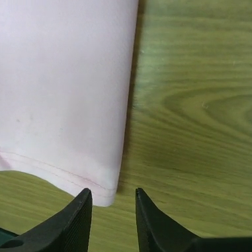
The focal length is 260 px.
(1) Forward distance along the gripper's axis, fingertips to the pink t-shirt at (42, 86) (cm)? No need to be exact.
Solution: 6cm
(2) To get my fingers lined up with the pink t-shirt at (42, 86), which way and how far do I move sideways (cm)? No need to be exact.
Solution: Left 4cm
